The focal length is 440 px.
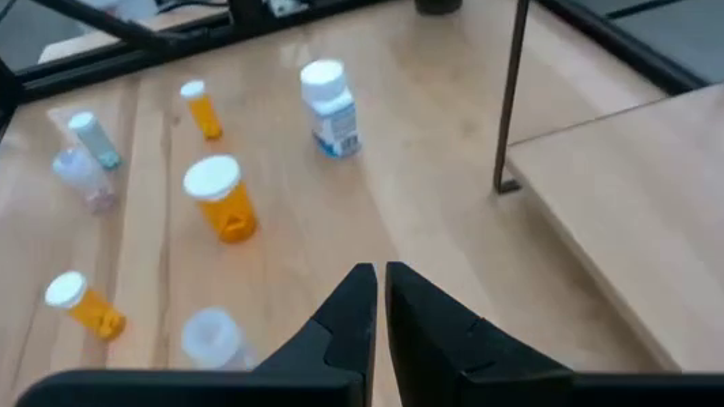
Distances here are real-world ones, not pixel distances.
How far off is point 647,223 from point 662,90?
221 millimetres

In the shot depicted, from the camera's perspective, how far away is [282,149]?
0.453 meters

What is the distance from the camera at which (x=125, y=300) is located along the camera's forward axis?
350 mm

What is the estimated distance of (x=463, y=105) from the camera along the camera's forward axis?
46.3 centimetres

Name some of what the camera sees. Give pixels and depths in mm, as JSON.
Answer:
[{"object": "white labelled bottle", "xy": [330, 108], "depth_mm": 392}]

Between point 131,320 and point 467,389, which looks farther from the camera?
point 131,320

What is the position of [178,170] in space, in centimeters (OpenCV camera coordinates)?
(-19.4, -3.4, 45.2)

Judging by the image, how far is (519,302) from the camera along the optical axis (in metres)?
0.311

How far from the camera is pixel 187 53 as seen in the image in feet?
2.020

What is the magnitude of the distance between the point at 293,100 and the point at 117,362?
1.070 ft

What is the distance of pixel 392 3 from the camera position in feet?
2.114

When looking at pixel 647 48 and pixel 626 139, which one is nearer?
pixel 626 139

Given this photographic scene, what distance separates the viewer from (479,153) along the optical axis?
1.357 feet

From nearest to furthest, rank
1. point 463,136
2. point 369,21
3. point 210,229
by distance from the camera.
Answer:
point 210,229, point 463,136, point 369,21

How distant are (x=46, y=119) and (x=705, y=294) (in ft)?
2.307

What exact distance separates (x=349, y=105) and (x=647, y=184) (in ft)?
0.778

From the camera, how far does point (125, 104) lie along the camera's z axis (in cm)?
55.6

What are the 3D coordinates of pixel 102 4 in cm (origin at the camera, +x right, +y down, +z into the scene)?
(-120.4, -92.2, 195.5)
